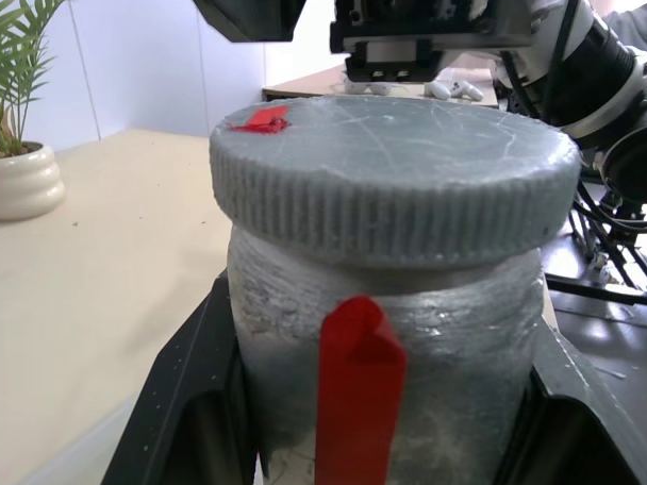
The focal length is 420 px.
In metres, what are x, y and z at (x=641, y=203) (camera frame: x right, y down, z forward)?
(0.218, -0.027, 0.284)

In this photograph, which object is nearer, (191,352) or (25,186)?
(191,352)

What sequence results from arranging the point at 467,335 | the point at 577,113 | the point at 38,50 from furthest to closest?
the point at 38,50 → the point at 577,113 → the point at 467,335

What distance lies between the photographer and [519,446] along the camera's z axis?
2.51 inches

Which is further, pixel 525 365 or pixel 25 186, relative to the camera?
pixel 25 186

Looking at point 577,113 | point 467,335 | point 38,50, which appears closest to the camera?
point 467,335

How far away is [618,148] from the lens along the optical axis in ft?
0.86

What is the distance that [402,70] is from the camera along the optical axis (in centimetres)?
16.7

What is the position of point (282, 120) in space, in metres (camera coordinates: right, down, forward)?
(-0.006, -0.019, 0.066)

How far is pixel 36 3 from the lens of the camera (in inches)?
18.87

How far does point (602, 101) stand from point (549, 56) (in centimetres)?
4.8

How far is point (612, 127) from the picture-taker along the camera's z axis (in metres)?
0.26

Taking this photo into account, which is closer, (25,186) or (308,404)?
(308,404)

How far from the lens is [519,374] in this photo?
61mm

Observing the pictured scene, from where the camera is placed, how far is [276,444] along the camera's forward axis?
6.6 centimetres

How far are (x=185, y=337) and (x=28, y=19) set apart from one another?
1.965ft

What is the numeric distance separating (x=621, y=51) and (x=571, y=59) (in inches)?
1.37

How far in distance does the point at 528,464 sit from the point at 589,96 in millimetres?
261

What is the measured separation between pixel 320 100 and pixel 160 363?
5.4cm

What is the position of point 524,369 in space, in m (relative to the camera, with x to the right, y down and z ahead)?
(0.030, 0.019, 0.061)

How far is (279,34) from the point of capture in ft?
0.45

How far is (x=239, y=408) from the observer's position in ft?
0.21

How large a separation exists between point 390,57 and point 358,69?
15 millimetres
